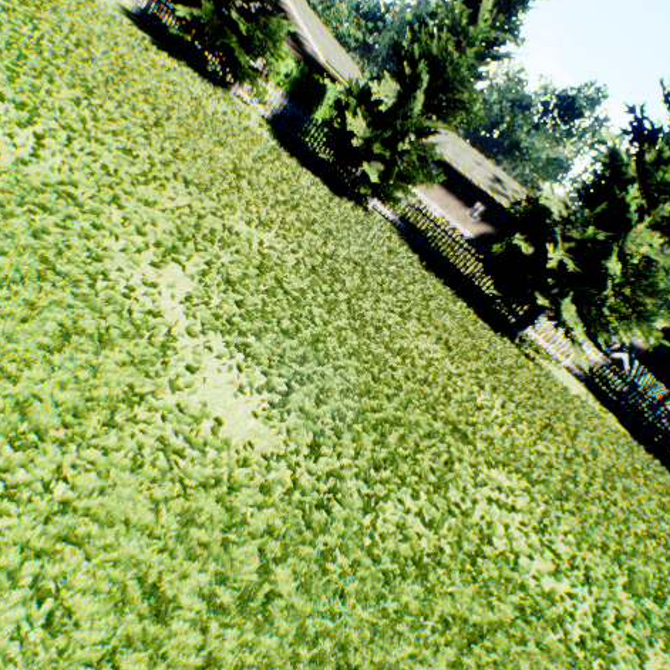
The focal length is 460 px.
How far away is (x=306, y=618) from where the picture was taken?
9.55 feet

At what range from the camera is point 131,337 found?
362 cm

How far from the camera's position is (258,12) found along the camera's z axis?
16140mm

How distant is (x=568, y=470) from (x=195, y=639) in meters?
7.82

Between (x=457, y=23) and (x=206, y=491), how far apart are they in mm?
14031

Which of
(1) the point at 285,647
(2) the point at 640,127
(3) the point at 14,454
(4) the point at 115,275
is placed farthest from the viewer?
(2) the point at 640,127

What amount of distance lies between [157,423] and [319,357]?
8.00ft

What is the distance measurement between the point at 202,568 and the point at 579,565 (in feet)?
16.6

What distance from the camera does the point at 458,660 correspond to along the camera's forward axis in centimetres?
335

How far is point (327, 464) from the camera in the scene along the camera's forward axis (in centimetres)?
409

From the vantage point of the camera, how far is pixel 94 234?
4384 millimetres

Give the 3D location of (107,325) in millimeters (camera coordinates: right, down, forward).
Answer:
(-1787, -92, 3587)

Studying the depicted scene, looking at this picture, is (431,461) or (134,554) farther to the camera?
(431,461)

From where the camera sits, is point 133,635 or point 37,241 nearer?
point 133,635

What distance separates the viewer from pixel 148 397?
332 cm

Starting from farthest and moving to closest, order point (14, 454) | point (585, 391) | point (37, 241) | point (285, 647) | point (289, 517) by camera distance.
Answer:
1. point (585, 391)
2. point (37, 241)
3. point (289, 517)
4. point (285, 647)
5. point (14, 454)

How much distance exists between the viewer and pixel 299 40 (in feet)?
75.6

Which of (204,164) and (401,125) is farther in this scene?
(401,125)

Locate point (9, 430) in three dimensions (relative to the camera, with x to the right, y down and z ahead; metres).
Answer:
(-1.76, 0.50, 2.52)

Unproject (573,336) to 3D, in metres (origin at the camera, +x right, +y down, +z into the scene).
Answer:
(7.42, -0.01, 14.15)

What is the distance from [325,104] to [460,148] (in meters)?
21.5

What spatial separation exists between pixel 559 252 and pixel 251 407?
11.5 m

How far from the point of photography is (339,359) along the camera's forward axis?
5745mm
